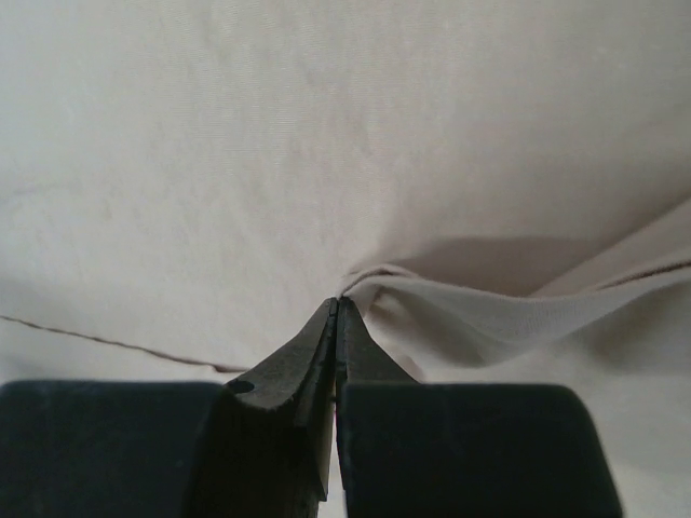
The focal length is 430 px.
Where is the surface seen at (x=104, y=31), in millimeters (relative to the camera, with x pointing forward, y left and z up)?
(189, 113, 101)

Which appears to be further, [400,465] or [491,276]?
[491,276]

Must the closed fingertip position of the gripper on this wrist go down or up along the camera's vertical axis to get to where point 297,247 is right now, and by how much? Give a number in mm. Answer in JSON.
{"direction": "up", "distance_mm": 22}

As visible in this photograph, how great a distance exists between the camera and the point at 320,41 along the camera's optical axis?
0.148 m

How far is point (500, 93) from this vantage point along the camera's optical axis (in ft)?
0.422

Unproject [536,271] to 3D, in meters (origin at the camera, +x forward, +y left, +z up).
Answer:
(0.142, -0.061, -0.005)

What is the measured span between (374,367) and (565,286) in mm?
82

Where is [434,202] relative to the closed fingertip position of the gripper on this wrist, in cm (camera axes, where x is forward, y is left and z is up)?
(0.0, -3.4, 3.8)

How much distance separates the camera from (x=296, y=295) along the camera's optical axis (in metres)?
0.192

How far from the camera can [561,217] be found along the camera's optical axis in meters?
0.133

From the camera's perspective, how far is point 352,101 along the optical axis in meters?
0.150

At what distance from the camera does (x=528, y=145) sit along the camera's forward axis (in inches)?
5.13

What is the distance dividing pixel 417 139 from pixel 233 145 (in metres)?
0.081

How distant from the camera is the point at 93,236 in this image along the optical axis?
0.805ft

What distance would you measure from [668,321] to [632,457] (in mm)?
55

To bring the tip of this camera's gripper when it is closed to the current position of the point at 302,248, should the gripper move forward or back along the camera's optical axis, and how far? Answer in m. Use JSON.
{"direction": "forward", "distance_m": 0.032}

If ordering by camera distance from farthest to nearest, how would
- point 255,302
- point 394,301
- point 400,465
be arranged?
point 255,302
point 394,301
point 400,465

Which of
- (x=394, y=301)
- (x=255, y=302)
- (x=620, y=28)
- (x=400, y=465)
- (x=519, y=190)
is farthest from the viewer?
(x=255, y=302)

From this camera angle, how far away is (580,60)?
0.117 meters

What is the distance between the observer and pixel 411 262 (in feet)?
0.529

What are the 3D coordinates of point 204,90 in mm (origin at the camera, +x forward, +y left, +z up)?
(176, 62, 69)

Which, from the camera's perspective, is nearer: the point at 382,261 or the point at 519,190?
the point at 519,190

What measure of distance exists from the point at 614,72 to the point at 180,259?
0.198m

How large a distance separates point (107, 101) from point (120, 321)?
0.434 ft

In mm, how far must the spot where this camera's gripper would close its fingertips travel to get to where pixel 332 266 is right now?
33

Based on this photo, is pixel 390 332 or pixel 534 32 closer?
pixel 534 32

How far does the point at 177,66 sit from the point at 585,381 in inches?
7.94
